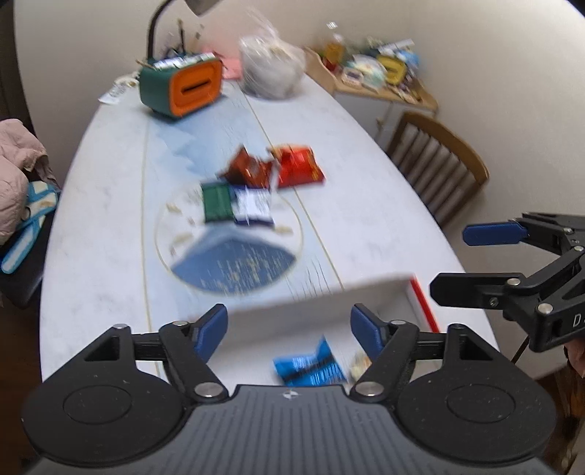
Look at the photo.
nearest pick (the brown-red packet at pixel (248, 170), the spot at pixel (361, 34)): brown-red packet at pixel (248, 170)
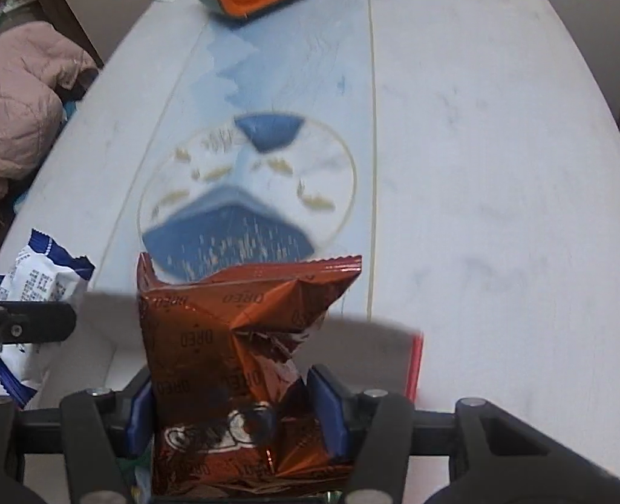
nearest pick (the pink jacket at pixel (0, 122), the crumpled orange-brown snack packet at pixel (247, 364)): crumpled orange-brown snack packet
